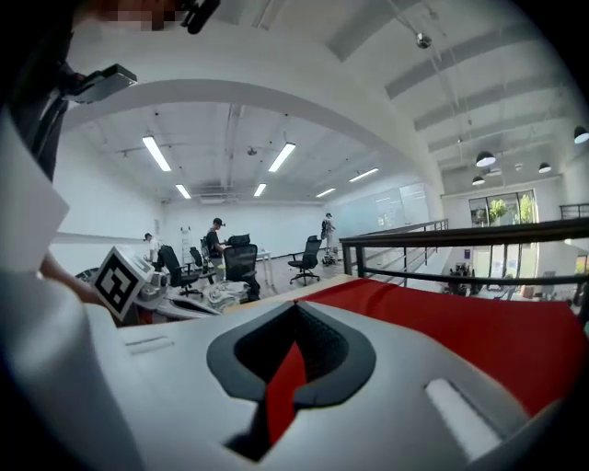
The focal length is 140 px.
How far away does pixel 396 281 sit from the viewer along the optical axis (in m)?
1.601

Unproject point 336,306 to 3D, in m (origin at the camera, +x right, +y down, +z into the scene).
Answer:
(0.172, 0.317, 0.545)

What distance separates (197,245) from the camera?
5.162 metres

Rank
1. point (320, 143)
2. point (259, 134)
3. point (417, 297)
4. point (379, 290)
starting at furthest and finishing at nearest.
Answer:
point (320, 143)
point (259, 134)
point (379, 290)
point (417, 297)

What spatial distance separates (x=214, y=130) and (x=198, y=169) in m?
1.855

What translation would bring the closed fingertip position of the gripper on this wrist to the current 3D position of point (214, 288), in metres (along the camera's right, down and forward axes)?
(-0.899, 0.563, 1.255)

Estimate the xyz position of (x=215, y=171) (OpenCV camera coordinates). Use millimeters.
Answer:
(-2739, -2097, 4128)

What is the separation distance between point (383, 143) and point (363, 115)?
46.3cm

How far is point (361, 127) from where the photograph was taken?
48.42 inches

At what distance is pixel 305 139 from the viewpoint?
355.1cm

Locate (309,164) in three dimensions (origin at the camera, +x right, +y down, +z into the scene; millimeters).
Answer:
(516, -2671, 5052)

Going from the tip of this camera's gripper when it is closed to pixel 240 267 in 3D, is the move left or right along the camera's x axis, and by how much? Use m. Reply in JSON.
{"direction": "left", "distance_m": 0.714}

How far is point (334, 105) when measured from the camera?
102.4 cm

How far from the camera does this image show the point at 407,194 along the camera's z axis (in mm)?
4132

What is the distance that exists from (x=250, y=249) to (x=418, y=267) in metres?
2.894

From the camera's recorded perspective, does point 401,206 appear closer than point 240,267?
No

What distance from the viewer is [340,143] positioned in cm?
385.1

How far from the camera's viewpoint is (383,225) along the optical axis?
5.141 m

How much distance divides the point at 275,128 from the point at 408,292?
3963 mm

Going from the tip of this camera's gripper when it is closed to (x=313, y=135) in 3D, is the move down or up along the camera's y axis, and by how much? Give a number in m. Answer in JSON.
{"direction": "up", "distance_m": 2.779}

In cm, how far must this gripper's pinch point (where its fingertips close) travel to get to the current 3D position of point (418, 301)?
64.2

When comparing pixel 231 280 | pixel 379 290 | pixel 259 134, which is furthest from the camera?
pixel 259 134

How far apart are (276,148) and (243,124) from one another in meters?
1.377

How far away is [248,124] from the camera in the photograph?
269.0 cm

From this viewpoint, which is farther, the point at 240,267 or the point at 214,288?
the point at 240,267

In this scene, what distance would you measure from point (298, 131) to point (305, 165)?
6.348 ft

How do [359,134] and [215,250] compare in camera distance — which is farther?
[215,250]
